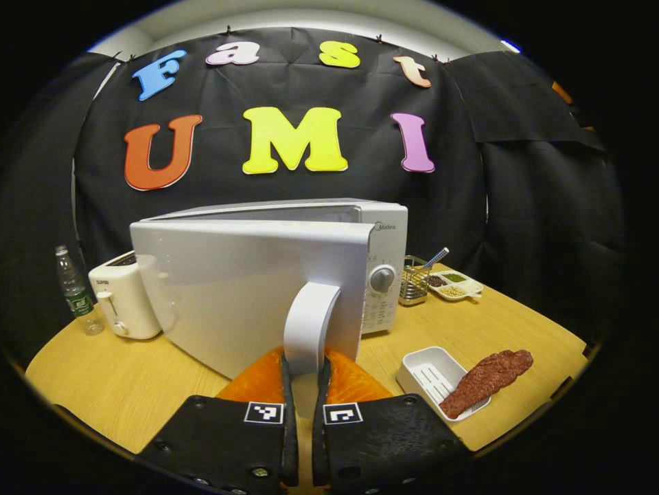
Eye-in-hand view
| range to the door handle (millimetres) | 102 |
